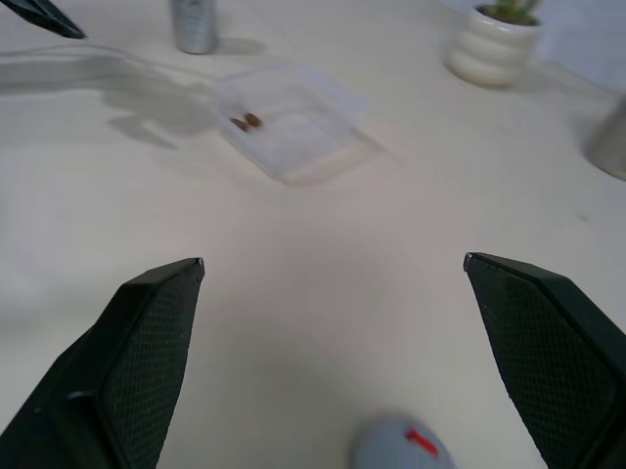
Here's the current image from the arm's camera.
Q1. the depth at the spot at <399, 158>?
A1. about 38.7 centimetres

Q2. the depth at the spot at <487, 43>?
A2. about 51.6 centimetres

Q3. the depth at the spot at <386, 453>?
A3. about 18.2 centimetres

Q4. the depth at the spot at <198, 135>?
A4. about 36.9 centimetres

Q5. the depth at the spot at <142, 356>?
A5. about 6.6 centimetres

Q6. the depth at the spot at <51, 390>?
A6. about 5.6 centimetres

